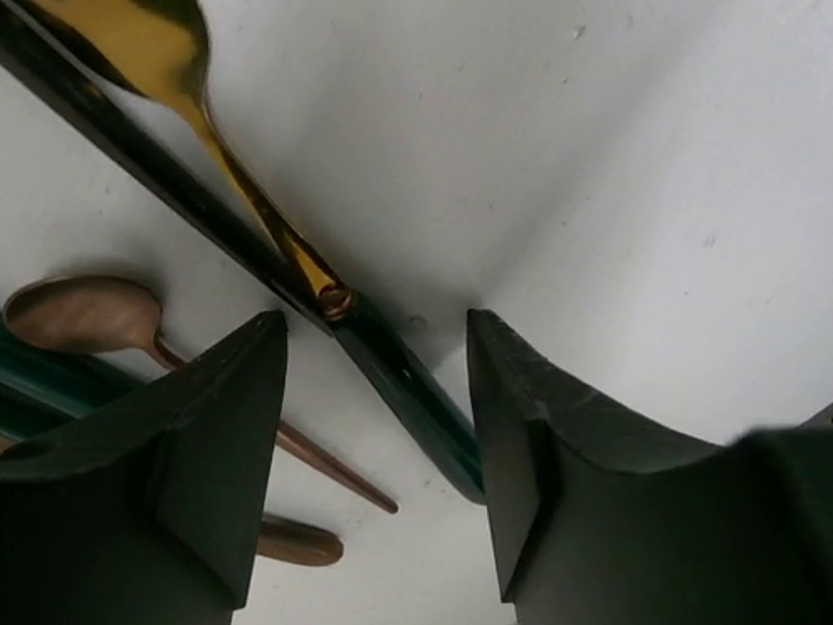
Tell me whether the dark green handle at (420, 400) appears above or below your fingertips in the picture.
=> The dark green handle at (420, 400) appears below the fingertips in the picture.
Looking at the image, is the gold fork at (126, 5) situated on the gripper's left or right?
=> For the gold fork at (126, 5), it's left.
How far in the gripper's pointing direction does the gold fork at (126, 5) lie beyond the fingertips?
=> About 1.3 cm.
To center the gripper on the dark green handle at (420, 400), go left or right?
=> Right.
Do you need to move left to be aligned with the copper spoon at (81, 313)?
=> yep
